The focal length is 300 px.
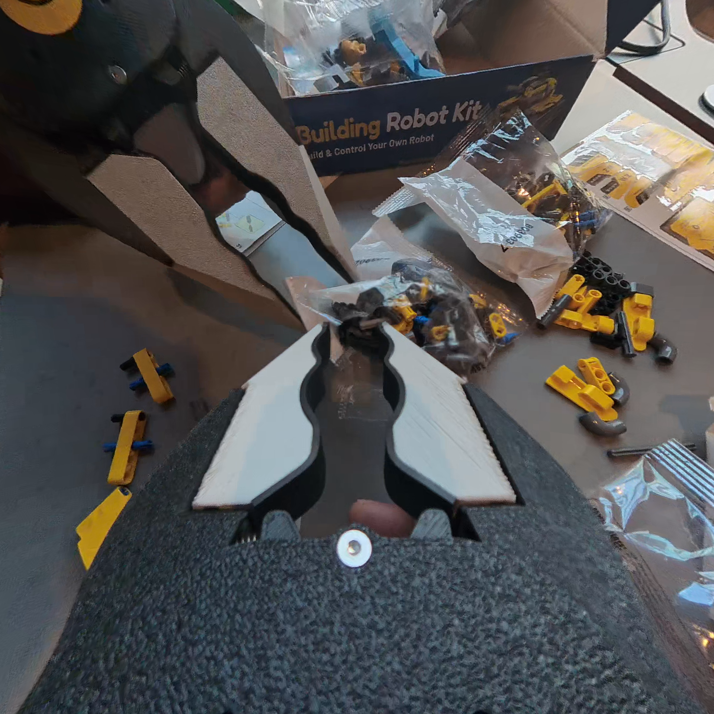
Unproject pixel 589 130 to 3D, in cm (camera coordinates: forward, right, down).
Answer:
(27.4, 21.3, -20.7)

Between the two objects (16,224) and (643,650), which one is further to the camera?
(16,224)

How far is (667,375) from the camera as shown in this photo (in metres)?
0.178

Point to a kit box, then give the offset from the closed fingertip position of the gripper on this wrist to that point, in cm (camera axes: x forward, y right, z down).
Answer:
[425, 127], offset (8.0, 5.4, -16.4)

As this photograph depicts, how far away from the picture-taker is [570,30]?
0.237 m

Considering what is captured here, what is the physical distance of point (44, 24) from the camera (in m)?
0.101

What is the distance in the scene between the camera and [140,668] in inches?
1.54

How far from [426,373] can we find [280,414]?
0.049m

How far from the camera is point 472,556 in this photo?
0.166 ft

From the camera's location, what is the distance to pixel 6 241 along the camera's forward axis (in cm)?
23.6

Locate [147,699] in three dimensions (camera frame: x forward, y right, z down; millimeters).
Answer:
(37, -26, 42)

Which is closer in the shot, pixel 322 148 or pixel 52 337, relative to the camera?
pixel 52 337

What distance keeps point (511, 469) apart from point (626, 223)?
263mm

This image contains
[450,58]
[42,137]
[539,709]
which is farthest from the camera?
[450,58]

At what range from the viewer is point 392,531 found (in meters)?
0.130

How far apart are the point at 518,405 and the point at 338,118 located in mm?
232

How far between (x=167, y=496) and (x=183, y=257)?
100 mm

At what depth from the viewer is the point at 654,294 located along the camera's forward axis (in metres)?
0.201

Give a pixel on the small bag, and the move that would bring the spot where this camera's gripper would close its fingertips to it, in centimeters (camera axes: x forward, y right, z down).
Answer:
(425, 320), offset (0.8, 3.7, -0.5)

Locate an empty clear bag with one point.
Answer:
(656,502)
